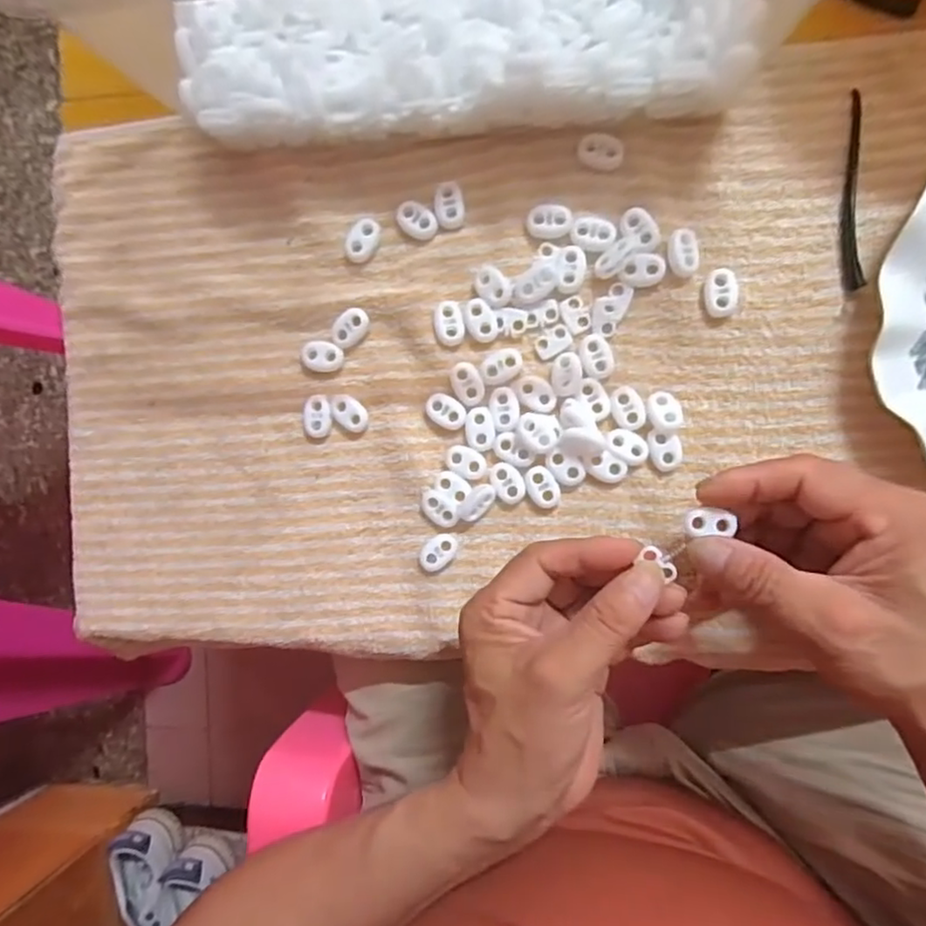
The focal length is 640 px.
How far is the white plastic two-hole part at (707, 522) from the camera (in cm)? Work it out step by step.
Edge pixels: (683, 522), (738, 522)
Actual span: about 2.4 cm
Span in pixels = 738 - 683 = 55 px
Distance = focal length * actual span / span in pixels = 640 * 2.4 / 55 = 27.9 cm
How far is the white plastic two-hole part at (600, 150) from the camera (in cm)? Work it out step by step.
Edge pixels: (576, 152), (624, 152)
Actual span: about 2.4 cm
Span in pixels = 624 - 576 = 48 px
Distance = focal length * actual span / span in pixels = 640 * 2.4 / 48 = 32.0 cm
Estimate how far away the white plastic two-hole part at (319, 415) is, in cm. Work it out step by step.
Edge pixels: (317, 395), (317, 441)
Actual span: about 2.5 cm
Span in pixels = 441 - 395 = 46 px
Distance = focal length * actual span / span in pixels = 640 * 2.5 / 46 = 34.8 cm
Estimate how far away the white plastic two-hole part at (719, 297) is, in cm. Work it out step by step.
Edge pixels: (721, 267), (721, 320)
Actual span: about 2.6 cm
Span in pixels = 320 - 267 = 53 px
Distance = focal length * actual span / span in pixels = 640 * 2.6 / 53 = 31.4 cm
